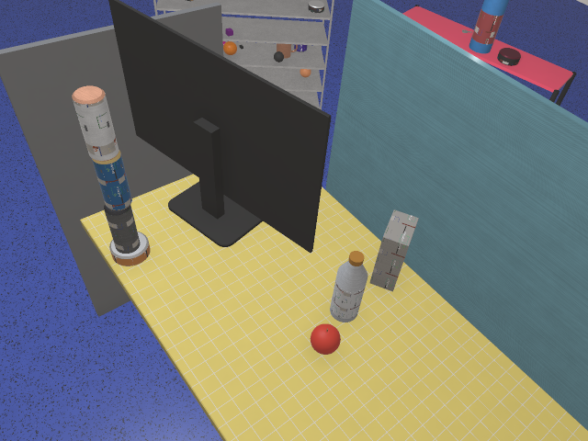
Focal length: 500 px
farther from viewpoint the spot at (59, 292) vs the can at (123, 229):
The spot at (59, 292)
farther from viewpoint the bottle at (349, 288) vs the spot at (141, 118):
The spot at (141, 118)
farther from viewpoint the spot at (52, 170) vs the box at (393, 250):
The spot at (52, 170)
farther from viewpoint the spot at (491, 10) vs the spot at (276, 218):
The spot at (491, 10)
